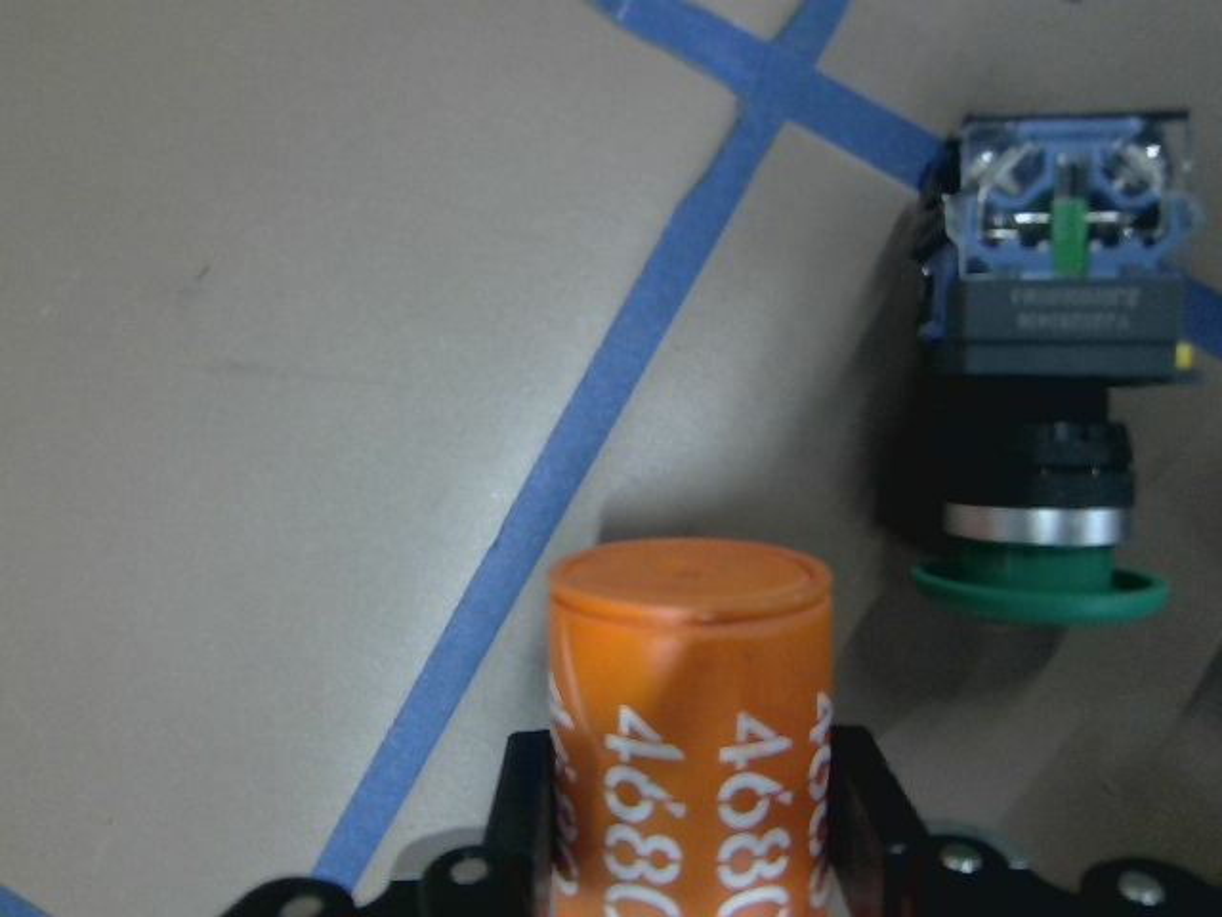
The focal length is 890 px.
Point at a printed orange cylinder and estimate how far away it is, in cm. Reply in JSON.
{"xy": [690, 640], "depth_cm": 12.5}
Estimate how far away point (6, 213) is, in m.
0.185
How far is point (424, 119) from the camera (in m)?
0.173
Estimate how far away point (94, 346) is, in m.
0.186
